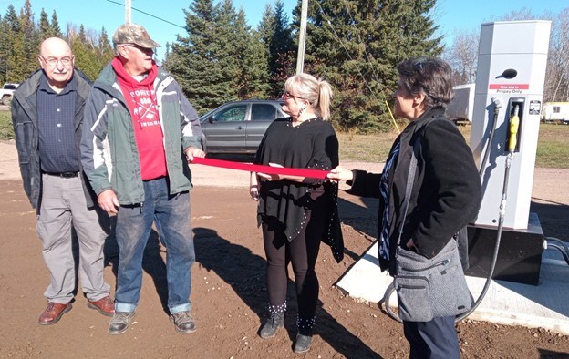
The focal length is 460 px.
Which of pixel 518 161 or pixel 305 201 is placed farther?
pixel 518 161

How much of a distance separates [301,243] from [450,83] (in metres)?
1.47

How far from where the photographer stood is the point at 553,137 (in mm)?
26234

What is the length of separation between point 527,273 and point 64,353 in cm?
383

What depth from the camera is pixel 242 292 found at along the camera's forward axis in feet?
13.6

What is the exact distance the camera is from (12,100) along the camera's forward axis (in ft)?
11.0

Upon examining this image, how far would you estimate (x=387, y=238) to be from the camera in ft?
7.46

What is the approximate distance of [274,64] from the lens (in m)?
31.9

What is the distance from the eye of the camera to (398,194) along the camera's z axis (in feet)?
7.01

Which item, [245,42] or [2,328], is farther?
[245,42]

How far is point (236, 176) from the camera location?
10641 mm

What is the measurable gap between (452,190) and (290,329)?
198 centimetres

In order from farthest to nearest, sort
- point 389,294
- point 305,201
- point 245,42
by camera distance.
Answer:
point 245,42, point 389,294, point 305,201

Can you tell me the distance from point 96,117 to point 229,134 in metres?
10.3

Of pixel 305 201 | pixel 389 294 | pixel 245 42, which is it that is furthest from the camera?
pixel 245 42

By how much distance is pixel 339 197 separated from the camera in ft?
26.7

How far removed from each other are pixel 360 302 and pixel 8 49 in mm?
62488

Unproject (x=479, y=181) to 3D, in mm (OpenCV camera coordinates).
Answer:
(836, 10, 1986)

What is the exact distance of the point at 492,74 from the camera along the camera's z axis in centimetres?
412

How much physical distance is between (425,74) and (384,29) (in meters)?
26.6

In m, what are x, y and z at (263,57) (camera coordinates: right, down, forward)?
(-1.47, -8.34, 31.72)

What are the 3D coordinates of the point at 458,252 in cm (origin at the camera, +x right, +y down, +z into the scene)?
(85, 36, 227)

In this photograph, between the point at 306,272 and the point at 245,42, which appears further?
the point at 245,42
